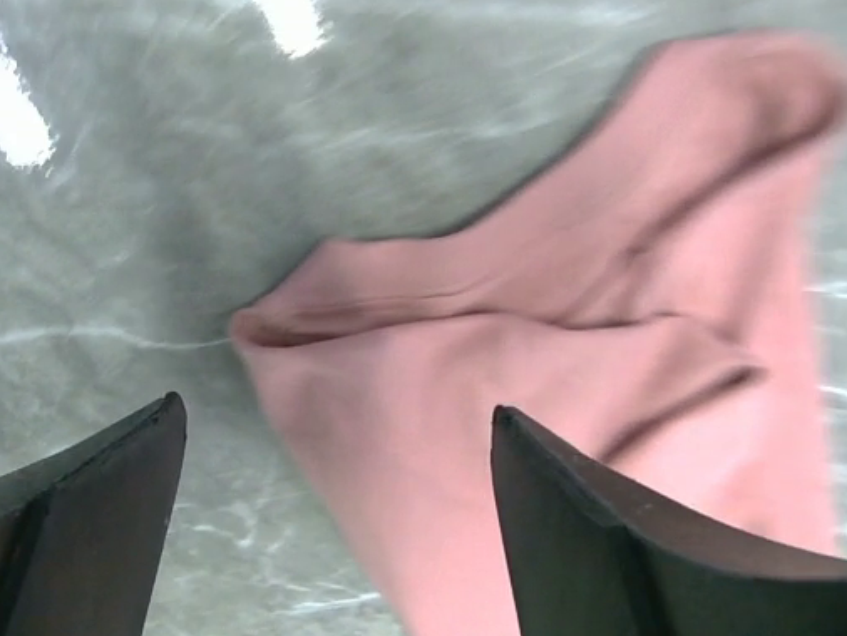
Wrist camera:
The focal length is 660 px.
The forward offset of the hemmed pink cloth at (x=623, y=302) from the gripper's fingertips along the gripper's axis is 0.087 m.
To line the gripper up with the hemmed pink cloth, it needs to move 0.103 m right.
